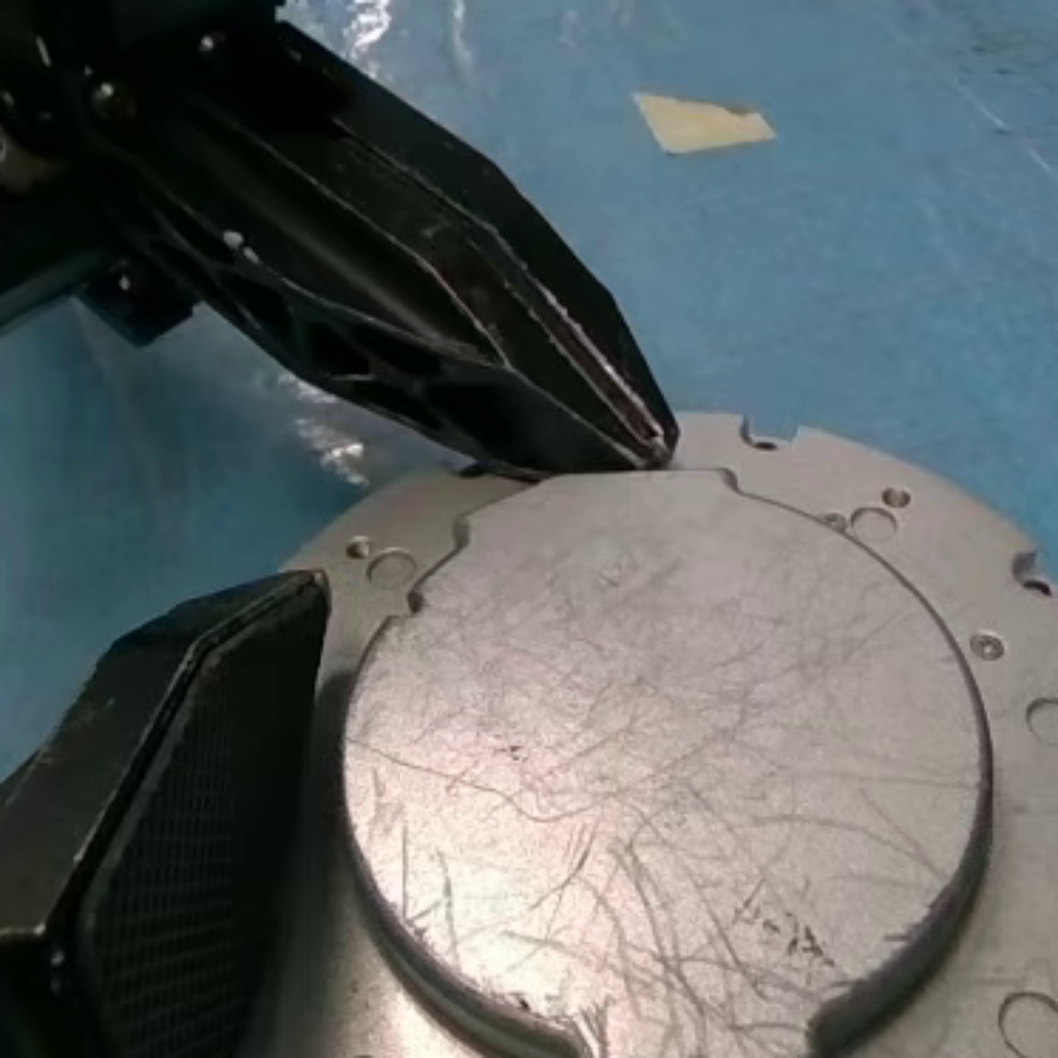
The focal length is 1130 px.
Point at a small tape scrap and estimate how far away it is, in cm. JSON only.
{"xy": [702, 123], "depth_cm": 24.0}
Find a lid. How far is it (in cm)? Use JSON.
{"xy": [667, 764], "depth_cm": 8.6}
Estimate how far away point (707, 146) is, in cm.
23.4
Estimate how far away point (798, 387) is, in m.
0.184
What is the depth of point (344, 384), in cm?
12.5
